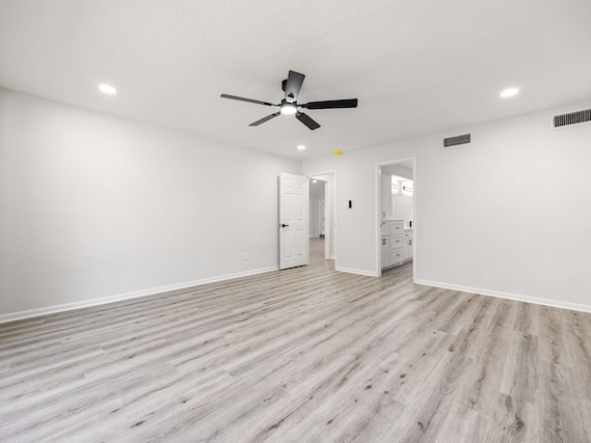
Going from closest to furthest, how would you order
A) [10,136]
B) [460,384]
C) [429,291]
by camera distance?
[460,384]
[10,136]
[429,291]

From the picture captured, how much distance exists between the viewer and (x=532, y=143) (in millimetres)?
3593

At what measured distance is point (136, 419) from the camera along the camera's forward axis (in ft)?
4.75

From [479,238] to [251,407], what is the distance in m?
4.02

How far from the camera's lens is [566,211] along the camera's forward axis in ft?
11.1

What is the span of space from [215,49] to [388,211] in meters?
4.96

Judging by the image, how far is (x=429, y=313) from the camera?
3.15 meters

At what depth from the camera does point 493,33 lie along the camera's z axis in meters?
2.05

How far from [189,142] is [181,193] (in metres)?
0.89

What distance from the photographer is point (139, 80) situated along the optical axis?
2.68 meters

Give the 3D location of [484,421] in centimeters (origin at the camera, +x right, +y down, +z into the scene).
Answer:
(106, 113, 148)

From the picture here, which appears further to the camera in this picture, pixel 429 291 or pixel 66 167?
pixel 429 291

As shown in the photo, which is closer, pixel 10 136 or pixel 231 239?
pixel 10 136

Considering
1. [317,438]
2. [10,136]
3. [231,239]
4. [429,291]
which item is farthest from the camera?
[231,239]

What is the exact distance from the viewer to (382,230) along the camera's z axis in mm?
5482

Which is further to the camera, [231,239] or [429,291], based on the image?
[231,239]

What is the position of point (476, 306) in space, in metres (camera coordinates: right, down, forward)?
(2.35, 1.11, 3.42)

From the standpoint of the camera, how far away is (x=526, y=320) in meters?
2.99

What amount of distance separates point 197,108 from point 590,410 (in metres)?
4.41

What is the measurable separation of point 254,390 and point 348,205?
4346 millimetres

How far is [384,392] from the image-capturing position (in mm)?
1712

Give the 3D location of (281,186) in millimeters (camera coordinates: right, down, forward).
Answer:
(-310, -794, 5767)

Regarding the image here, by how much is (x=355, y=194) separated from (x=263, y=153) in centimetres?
216
